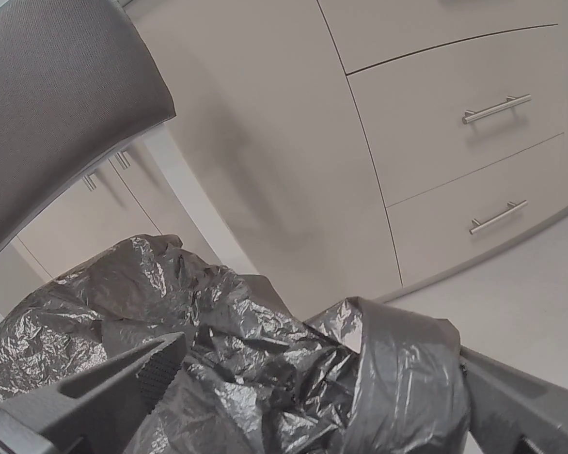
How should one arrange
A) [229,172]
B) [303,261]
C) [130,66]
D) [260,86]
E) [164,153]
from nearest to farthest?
1. [130,66]
2. [164,153]
3. [260,86]
4. [229,172]
5. [303,261]

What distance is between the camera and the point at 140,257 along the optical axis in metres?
0.208

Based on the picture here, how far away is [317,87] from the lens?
0.998 feet

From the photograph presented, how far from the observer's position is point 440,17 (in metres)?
0.240

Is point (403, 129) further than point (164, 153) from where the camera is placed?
Yes

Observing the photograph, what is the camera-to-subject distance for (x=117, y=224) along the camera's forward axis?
409 millimetres

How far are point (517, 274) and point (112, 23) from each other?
86.8 cm

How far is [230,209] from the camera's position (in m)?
0.402

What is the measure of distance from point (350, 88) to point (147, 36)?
0.285 meters

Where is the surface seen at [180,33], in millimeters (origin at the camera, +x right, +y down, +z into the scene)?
(-138, -246, 259)

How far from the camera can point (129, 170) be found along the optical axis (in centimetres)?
35.8

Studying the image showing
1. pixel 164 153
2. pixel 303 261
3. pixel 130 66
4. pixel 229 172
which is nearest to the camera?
pixel 130 66

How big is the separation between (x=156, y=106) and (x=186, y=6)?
18.7 centimetres

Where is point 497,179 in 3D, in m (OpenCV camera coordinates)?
(0.403, -0.088, 0.377)

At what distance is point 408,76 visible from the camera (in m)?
0.291

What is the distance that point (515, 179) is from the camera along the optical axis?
37.6 centimetres

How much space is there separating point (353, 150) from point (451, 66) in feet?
0.653

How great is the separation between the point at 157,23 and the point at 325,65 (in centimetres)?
23.0

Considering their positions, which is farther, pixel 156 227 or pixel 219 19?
pixel 156 227

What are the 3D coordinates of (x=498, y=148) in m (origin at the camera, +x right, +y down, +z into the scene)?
(0.382, -0.137, 0.344)

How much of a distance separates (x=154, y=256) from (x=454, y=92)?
445 mm

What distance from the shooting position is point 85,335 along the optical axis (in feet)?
0.456

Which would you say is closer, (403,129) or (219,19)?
(219,19)
